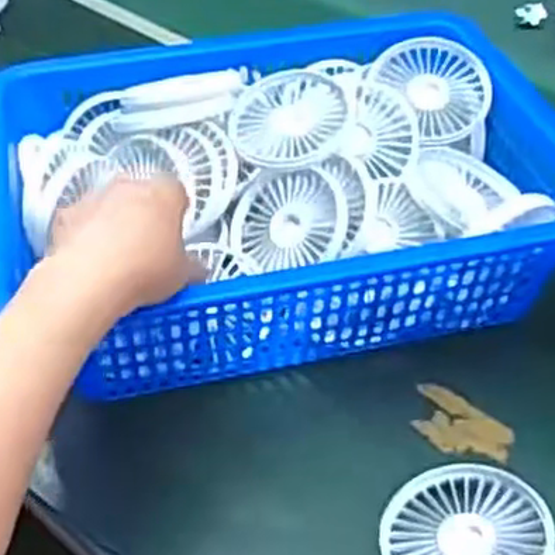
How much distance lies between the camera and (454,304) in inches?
22.54

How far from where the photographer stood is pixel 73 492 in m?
0.530

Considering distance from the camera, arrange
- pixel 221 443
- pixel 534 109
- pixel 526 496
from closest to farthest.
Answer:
pixel 526 496 < pixel 221 443 < pixel 534 109

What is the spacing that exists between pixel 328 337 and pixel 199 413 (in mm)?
94

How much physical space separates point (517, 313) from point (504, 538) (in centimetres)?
16.4

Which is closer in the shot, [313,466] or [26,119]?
[313,466]

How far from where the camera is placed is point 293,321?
0.544m

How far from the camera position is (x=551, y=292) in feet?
1.961

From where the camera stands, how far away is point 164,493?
52.4cm

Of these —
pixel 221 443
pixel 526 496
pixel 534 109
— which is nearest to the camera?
pixel 526 496

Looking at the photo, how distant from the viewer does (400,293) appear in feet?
1.793

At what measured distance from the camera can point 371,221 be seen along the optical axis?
1.960 ft

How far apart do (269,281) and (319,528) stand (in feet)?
0.457

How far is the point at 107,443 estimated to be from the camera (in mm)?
551

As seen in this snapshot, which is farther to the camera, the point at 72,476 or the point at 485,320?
the point at 485,320

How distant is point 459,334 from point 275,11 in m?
0.713

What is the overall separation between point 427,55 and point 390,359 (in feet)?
0.768

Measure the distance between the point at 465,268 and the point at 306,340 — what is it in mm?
106

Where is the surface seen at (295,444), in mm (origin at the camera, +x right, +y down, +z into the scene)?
(11, 100, 543)

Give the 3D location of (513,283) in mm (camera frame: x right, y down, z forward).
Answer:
(149, 4, 570)

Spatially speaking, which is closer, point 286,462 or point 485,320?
point 286,462

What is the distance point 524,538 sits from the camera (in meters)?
0.472

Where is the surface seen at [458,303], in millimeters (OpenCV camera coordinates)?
(114, 17, 572)
